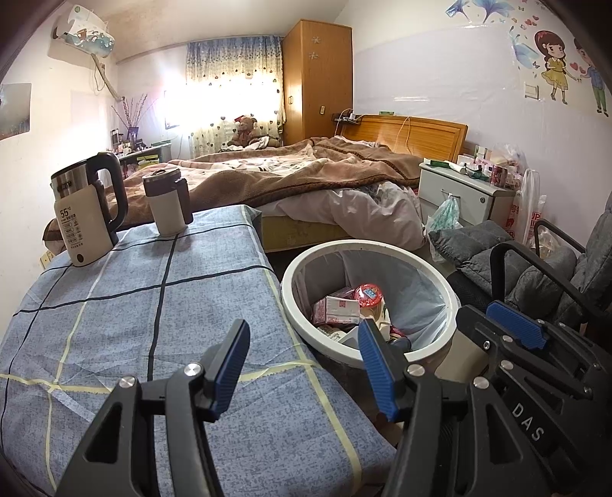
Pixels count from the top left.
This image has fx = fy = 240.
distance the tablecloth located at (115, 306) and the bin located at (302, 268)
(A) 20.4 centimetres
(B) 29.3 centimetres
B
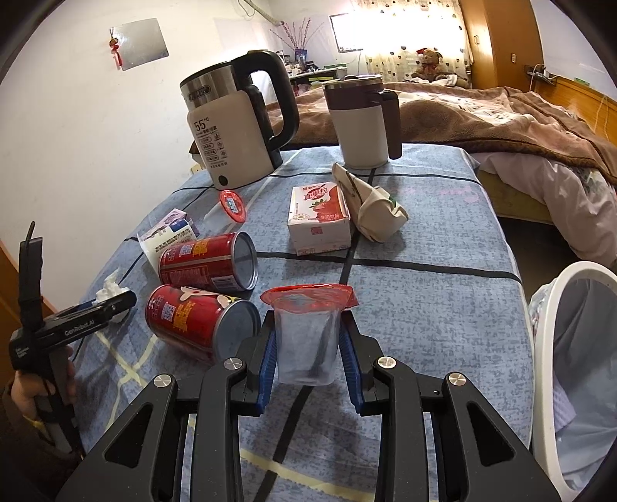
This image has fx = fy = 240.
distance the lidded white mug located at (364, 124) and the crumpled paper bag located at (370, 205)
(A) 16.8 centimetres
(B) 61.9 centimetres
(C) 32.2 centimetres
A
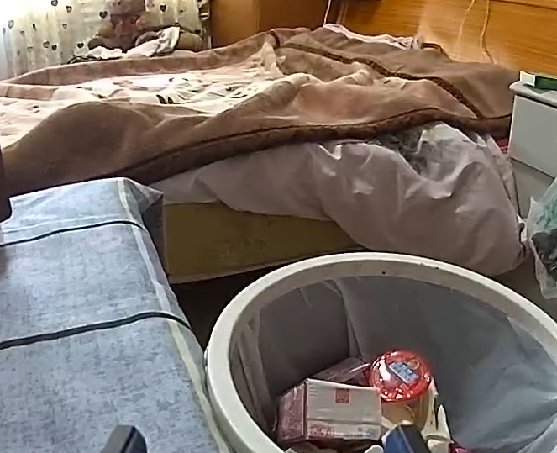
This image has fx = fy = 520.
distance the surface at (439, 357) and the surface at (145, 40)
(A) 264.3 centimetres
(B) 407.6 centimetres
A
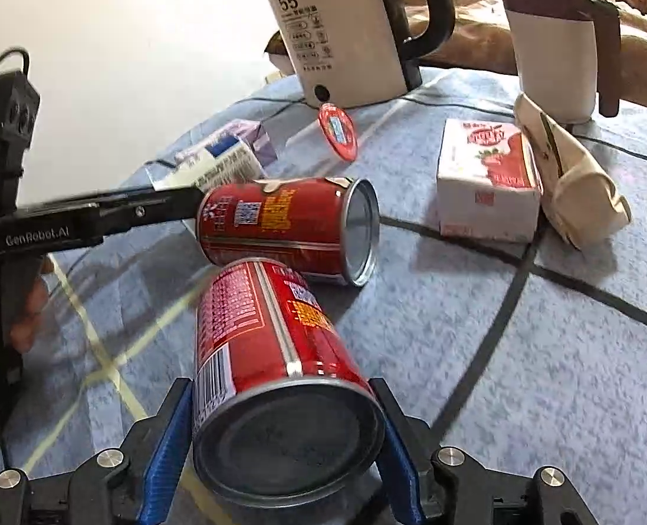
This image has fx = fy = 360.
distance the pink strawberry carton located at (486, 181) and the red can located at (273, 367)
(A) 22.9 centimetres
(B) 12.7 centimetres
B
